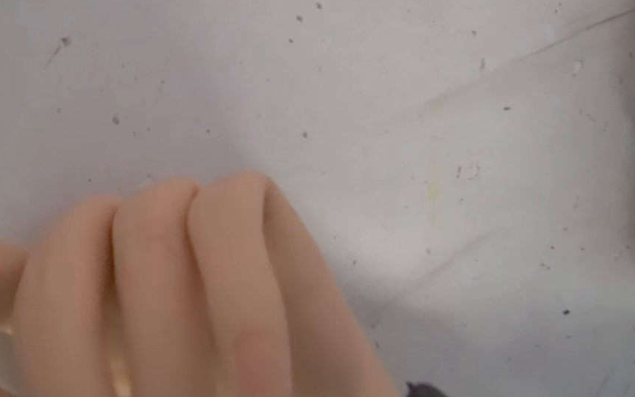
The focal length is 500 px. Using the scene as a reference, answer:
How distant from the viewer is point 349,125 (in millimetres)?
164

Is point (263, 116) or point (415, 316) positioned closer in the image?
point (263, 116)

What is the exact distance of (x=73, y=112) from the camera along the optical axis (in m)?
0.119

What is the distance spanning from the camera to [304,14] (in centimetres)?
15.0

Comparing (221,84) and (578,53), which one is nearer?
(221,84)

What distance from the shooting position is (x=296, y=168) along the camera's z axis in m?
0.157

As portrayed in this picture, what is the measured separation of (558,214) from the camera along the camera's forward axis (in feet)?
0.711

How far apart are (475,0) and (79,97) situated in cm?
13.2

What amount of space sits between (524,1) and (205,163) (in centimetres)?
12.3

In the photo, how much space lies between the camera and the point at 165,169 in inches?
5.32

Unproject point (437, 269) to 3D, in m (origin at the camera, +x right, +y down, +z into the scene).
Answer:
(0.036, 0.021, 0.192)

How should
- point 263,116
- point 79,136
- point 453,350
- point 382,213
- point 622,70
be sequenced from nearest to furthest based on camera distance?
point 79,136
point 263,116
point 382,213
point 453,350
point 622,70

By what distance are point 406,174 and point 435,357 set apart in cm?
6.1

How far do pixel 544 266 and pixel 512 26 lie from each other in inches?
3.19

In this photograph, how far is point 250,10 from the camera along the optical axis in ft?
0.461

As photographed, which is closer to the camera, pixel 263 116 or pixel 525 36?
pixel 263 116

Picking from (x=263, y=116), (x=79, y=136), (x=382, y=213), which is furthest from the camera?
(x=382, y=213)

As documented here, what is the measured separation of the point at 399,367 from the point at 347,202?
0.187ft

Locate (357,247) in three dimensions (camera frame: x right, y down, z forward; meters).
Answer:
(0.010, 0.014, 0.173)

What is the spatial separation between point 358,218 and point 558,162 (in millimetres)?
82

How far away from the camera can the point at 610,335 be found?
241 millimetres

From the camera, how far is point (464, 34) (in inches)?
7.14

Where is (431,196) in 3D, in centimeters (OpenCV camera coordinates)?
(3.4, -0.2, 18.5)
